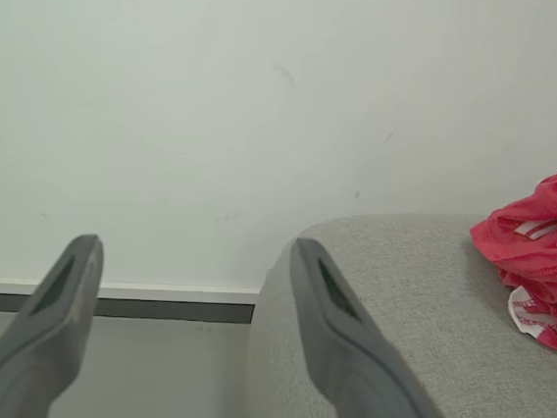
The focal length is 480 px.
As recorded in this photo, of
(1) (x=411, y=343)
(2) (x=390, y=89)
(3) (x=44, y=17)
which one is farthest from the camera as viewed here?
(2) (x=390, y=89)

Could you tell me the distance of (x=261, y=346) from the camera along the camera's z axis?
46.6 cm

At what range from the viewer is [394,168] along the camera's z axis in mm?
738

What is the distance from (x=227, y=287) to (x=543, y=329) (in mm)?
542

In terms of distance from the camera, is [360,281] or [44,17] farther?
[44,17]

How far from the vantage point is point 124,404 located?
0.648 m

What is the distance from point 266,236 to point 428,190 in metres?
0.253

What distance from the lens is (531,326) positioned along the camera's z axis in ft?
1.086

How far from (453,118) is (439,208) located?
139 mm

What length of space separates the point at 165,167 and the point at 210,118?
0.329 feet

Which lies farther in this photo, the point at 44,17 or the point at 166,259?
the point at 166,259

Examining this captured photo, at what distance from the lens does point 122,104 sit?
25.52 inches

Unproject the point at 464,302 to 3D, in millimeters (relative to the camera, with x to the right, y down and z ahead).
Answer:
(130, 67, 361)

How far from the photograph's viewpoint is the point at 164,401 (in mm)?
663

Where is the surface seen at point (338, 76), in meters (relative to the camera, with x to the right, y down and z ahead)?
(0.078, -0.180, 0.669)

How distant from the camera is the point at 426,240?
44.3 centimetres

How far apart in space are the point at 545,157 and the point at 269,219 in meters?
0.412

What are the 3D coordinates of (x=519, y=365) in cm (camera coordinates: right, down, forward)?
(14.2, 9.4, 30.5)

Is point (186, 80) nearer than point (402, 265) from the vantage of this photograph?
No

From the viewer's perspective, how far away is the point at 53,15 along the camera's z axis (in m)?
0.588

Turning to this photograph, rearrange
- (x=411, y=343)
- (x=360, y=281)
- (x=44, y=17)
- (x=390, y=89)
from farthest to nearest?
(x=390, y=89), (x=44, y=17), (x=360, y=281), (x=411, y=343)

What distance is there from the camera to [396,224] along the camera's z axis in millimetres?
478

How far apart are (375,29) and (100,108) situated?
0.383m
